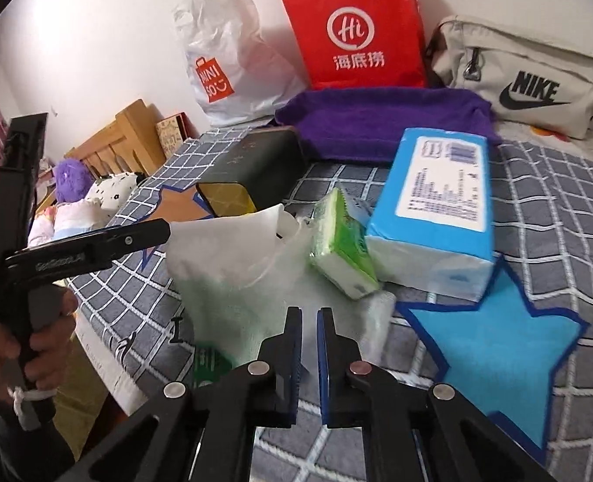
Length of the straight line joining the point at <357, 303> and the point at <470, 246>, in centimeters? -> 9.3 cm
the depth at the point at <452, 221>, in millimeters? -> 156 mm
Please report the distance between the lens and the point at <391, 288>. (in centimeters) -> 20.0 cm
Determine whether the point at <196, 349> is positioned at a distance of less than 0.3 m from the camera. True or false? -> true
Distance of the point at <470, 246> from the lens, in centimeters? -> 14.2 cm
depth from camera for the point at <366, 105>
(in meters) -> 0.431 m
